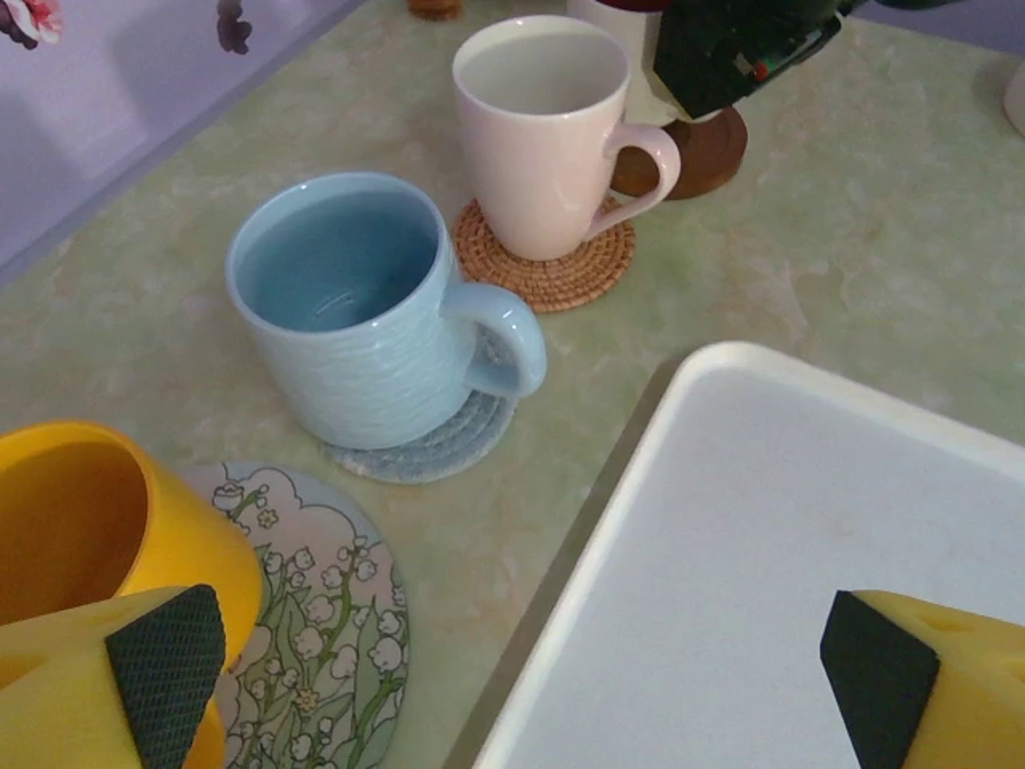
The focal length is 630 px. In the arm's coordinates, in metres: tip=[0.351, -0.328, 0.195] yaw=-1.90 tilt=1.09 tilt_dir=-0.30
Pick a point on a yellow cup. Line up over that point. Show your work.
Yellow cup: at (80, 513)
Going straight down, the gripper lands at: (545, 708)
Error right in the picture ~ -0.175 m
Error up in the picture ~ 0.058 m
Picture right, in the arm's axes = (cos(yaw), sin(yaw)) = (cos(-1.90), sin(-1.90)) = (-0.323, -0.946)
Picture up, in the arm's axes = (-sin(yaw), cos(yaw)) = (0.946, -0.323)
Move = error right * picture right + error up * picture up = -0.175 * (-0.323, -0.946) + 0.058 * (0.946, -0.323) = (0.111, 0.147) m
Goal = tip + move = (0.351, -0.328) + (0.111, 0.147) = (0.462, -0.181) m
Distance to move = sqrt(0.111**2 + 0.147**2) = 0.184 m
Lined up before the move (within 0.02 m)? 0.184 >= 0.02, so no
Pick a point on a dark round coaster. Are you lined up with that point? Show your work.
Dark round coaster: at (715, 152)
Going straight down, the gripper lands at: (545, 708)
Error right in the picture ~ 0.112 m
Error up in the picture ~ 0.313 m
Picture right, in the arm's axes = (cos(yaw), sin(yaw)) = (cos(-1.90), sin(-1.90)) = (-0.323, -0.946)
Picture up, in the arm's axes = (-sin(yaw), cos(yaw)) = (0.946, -0.323)
Move = error right * picture right + error up * picture up = 0.112 * (-0.323, -0.946) + 0.313 * (0.946, -0.323) = (0.260, -0.207) m
Goal = tip + move = (0.351, -0.328) + (0.260, -0.207) = (0.611, -0.535) m
Distance to move = sqrt(0.260**2 + (-0.207)**2) = 0.332 m
Lined up (within 0.02 m)? 0.332 >= 0.02, so no
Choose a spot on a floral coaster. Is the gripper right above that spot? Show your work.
Floral coaster: at (321, 607)
Going straight down, the gripper lands at: (545, 708)
Error right in the picture ~ -0.095 m
Error up in the picture ~ 0.037 m
Picture right, in the arm's axes = (cos(yaw), sin(yaw)) = (cos(-1.90), sin(-1.90)) = (-0.323, -0.946)
Picture up, in the arm's axes = (-sin(yaw), cos(yaw)) = (0.946, -0.323)
Move = error right * picture right + error up * picture up = -0.095 * (-0.323, -0.946) + 0.037 * (0.946, -0.323) = (0.066, 0.078) m
Goal = tip + move = (0.351, -0.328) + (0.066, 0.078) = (0.417, -0.250) m
Distance to move = sqrt(0.066**2 + 0.078**2) = 0.102 m
Lined up (within 0.02 m)? 0.102 >= 0.02, so no
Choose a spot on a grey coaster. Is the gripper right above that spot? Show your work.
Grey coaster: at (449, 449)
Going straight down, the gripper lands at: (545, 708)
Error right in the picture ~ -0.045 m
Error up in the picture ~ 0.109 m
Picture right, in the arm's axes = (cos(yaw), sin(yaw)) = (cos(-1.90), sin(-1.90)) = (-0.323, -0.946)
Picture up, in the arm's axes = (-sin(yaw), cos(yaw)) = (0.946, -0.323)
Move = error right * picture right + error up * picture up = -0.045 * (-0.323, -0.946) + 0.109 * (0.946, -0.323) = (0.118, 0.007) m
Goal = tip + move = (0.351, -0.328) + (0.118, 0.007) = (0.469, -0.321) m
Distance to move = sqrt(0.118**2 + 0.007**2) = 0.118 m
Lined up (within 0.02 m)? 0.118 >= 0.02, so no
